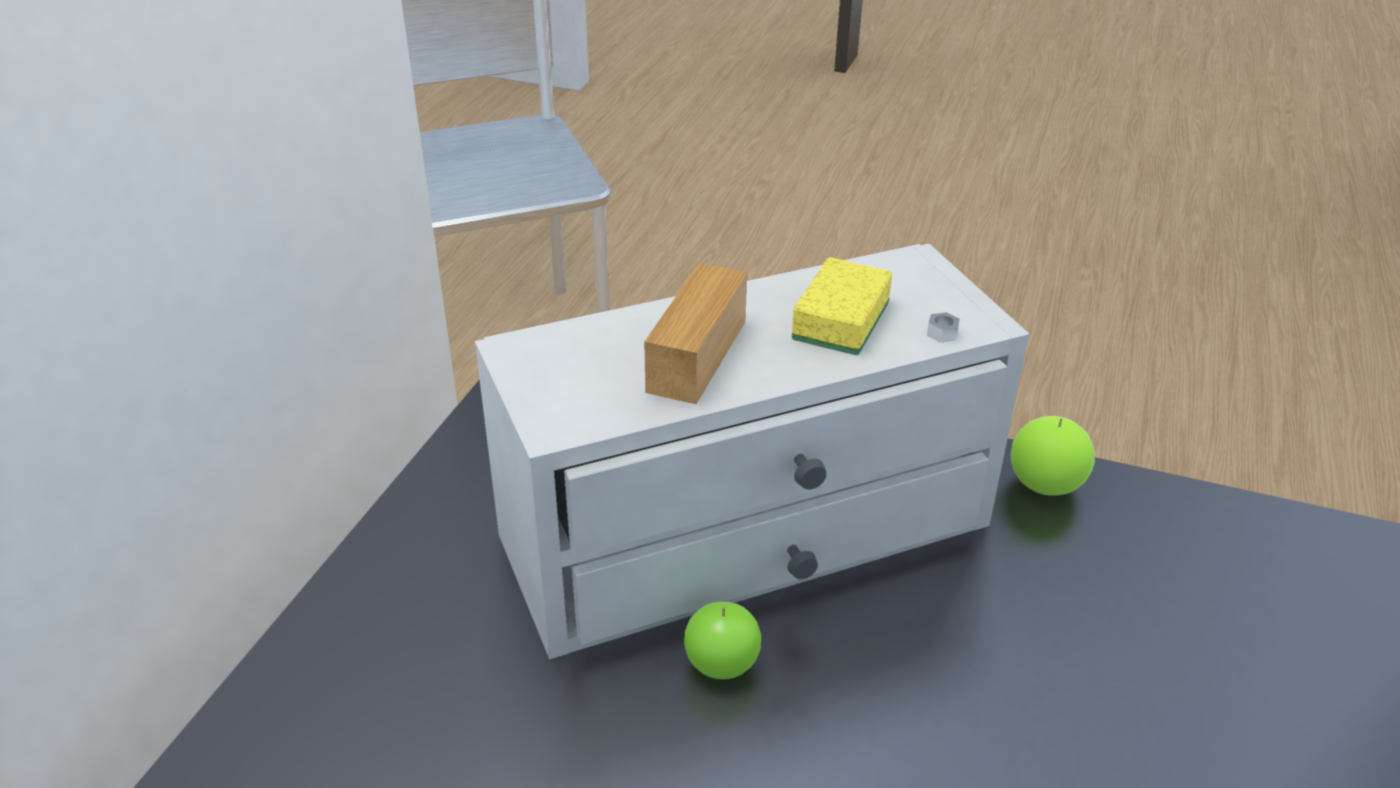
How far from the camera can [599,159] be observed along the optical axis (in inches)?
140.53

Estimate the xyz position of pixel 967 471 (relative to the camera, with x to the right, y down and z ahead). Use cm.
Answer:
(24.8, 7.2, 113.0)

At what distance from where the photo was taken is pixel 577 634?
106.4 cm

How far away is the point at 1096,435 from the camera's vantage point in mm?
2565

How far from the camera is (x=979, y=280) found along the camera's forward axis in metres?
3.054

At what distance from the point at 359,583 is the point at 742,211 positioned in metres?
2.329

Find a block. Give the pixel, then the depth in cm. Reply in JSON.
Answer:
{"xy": [695, 333], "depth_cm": 97.8}

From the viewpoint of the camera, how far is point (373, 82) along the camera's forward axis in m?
1.263

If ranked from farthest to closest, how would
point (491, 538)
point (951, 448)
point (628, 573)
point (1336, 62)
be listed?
point (1336, 62) > point (491, 538) > point (951, 448) > point (628, 573)

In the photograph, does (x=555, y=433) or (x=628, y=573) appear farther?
(x=628, y=573)

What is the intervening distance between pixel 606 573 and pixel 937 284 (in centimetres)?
40.9

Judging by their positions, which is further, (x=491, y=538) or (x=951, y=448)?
(x=491, y=538)

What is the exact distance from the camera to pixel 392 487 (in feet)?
4.096

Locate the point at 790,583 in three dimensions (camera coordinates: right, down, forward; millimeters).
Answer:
(85, 178, 1142)

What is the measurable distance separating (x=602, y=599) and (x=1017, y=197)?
2.662m

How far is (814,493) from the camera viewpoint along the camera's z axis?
1083 mm

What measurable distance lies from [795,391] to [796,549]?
164mm

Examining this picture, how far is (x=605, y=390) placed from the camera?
39.43 inches
